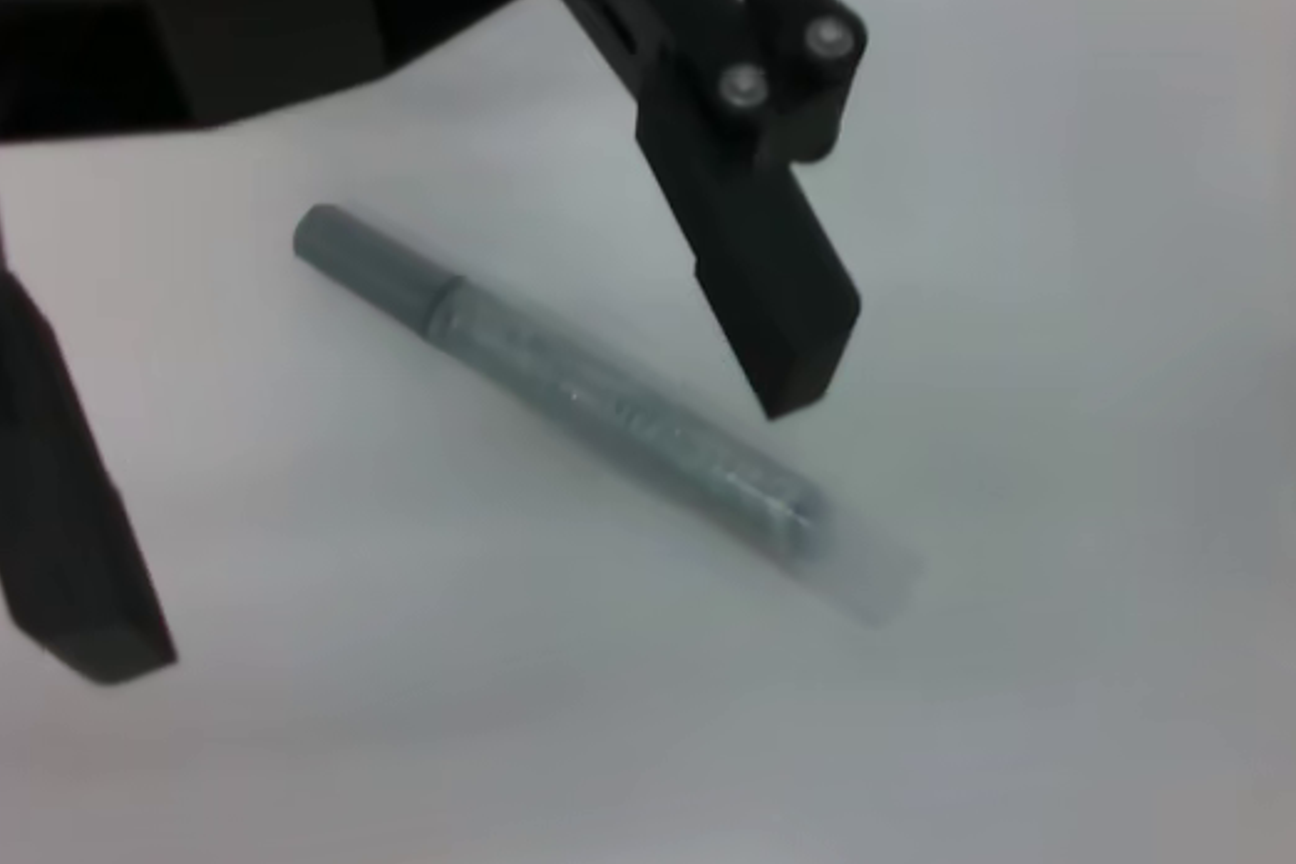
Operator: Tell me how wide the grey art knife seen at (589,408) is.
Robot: 1.7 cm
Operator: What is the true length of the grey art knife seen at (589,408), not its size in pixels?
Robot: 13.0 cm
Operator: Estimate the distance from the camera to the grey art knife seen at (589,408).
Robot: 26.3 cm
